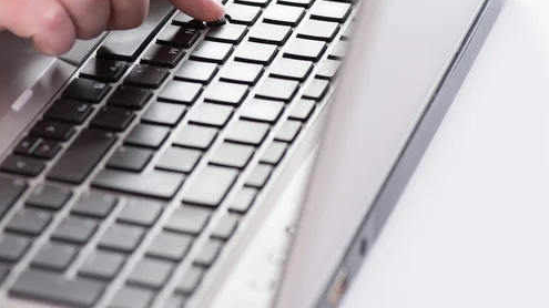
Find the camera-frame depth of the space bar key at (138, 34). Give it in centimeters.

Roughly 69.0 centimetres

